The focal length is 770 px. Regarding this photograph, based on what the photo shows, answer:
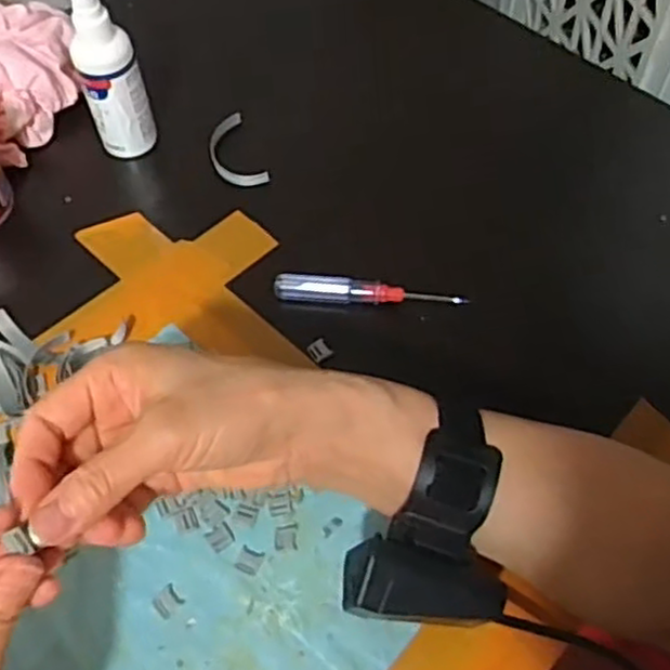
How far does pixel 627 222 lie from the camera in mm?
603

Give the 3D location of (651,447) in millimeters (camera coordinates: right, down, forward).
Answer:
(193, 68, 464)

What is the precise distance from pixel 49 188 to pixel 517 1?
0.697 meters

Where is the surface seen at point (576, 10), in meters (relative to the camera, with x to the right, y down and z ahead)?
(0.276, -0.371, 0.843)

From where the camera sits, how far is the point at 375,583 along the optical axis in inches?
13.23

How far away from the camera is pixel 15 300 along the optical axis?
1.875 ft

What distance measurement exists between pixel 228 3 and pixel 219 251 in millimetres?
337

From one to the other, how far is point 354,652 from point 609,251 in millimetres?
390

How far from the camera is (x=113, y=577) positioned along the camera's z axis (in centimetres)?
40.5

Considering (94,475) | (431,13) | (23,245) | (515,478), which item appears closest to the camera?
(94,475)

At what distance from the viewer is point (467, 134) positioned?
2.359 ft

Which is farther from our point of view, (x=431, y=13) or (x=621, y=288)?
(x=431, y=13)

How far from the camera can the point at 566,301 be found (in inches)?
26.41

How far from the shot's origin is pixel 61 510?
11.85 inches

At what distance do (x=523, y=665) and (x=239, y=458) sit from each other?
17.7 cm

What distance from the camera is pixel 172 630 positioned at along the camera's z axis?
1.287 feet

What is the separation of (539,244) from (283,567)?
1.338ft

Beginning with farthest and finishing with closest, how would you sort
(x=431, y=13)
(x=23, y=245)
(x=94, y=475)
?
1. (x=431, y=13)
2. (x=23, y=245)
3. (x=94, y=475)

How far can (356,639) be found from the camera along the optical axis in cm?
38.8

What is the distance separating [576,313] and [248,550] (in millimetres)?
387

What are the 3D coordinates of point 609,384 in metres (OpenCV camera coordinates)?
(0.237, 0.042, 0.652)
